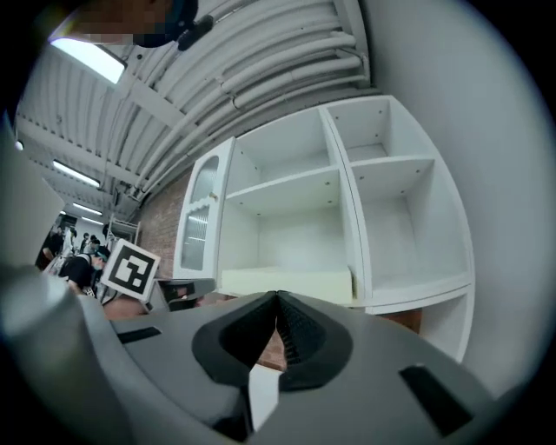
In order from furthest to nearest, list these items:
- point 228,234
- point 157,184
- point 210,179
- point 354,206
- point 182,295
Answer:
point 157,184 → point 210,179 → point 228,234 → point 354,206 → point 182,295

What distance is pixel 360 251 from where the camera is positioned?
0.792 feet

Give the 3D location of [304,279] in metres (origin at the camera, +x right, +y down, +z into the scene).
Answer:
(0.048, 0.106, 0.228)

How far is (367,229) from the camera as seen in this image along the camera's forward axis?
0.443 meters

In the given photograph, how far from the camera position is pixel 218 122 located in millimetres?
987

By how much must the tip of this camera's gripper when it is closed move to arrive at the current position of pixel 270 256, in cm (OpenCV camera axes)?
(-2.8, 10.7, 47.7)

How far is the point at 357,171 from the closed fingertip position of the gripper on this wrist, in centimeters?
35.0

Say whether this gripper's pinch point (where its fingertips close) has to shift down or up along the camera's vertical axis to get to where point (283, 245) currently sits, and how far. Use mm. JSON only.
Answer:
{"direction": "down", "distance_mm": 53}

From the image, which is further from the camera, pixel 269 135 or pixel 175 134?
pixel 175 134

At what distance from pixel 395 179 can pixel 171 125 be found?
1913mm

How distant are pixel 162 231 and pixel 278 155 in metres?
1.652

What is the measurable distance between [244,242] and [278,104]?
1260 millimetres

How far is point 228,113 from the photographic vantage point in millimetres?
901

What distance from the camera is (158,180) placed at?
4.955ft

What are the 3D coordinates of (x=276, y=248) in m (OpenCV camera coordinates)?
(-0.007, 0.119, 0.584)

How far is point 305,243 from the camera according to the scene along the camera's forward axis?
537mm

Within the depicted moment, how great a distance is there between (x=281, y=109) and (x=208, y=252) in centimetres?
132.7

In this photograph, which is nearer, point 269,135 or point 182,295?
point 182,295

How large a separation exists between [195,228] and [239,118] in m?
1.064

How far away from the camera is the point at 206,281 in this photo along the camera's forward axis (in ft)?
0.706

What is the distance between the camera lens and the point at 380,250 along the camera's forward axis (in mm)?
406

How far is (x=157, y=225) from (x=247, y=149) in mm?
1800

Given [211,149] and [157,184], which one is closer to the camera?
[211,149]

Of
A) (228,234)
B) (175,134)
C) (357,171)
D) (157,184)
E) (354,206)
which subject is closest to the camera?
(354,206)

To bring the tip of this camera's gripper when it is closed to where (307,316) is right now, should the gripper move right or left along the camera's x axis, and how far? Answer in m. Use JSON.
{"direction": "right", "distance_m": 0.024}

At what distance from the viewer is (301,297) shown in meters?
0.092

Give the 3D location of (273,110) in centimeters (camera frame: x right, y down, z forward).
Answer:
(-4.7, -104.3, 102.0)
